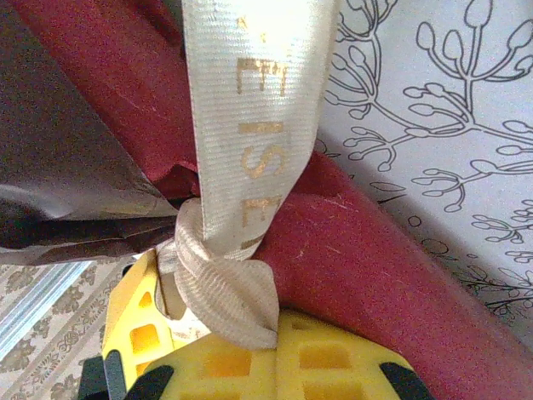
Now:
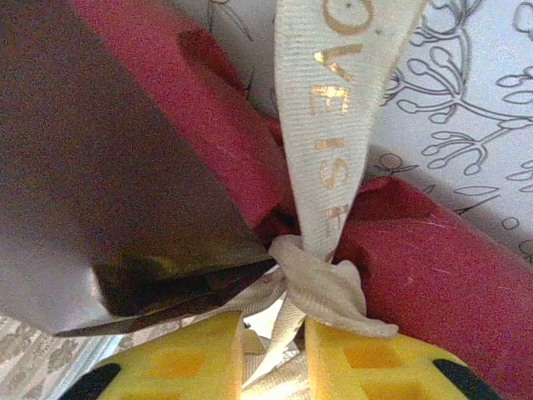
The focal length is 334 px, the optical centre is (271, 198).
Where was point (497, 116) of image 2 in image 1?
[404, 122]
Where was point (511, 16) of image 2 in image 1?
[414, 32]
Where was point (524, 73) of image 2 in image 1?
[425, 88]
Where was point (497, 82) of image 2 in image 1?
[404, 91]
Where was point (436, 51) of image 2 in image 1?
[353, 50]
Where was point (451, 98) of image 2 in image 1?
[366, 97]
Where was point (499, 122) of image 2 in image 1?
[405, 129]
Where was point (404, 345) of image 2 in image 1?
on the gripper
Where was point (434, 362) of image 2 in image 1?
on the gripper
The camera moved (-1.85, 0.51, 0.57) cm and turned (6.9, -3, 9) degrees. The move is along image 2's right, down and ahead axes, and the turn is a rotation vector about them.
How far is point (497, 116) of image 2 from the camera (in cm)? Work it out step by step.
Same point in image 1: (404, 122)
Lens distortion: small
Corrected for the turn = (404, 122) rotated by (-6.9, 3, -9) degrees = (411, 141)
Parallax in x = 411 - 497 = -86 px
Pixels from centre = 411 - 271 = 140 px
Depth = (focal length * move right - pixels from centre * move ahead) / parallax = (334 * (-1.85) - 140 * 0.57) / (-86) = (-617.9 - 79.8) / (-86) = -697.7 / (-86) = 8.1 cm
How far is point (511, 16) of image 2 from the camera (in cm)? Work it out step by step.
Same point in image 1: (414, 32)
Lens distortion: small
Corrected for the turn = (414, 32) rotated by (-6.9, 3, -9) degrees = (403, 56)
Parallax in x = 403 - 511 = -108 px
Pixels from centre = 403 - 271 = 132 px
Depth = (focal length * move right - pixels from centre * move ahead) / parallax = (334 * (-1.85) - 132 * 0.57) / (-108) = (-617.9 - 75.24) / (-108) = -693.14 / (-108) = 6.4 cm
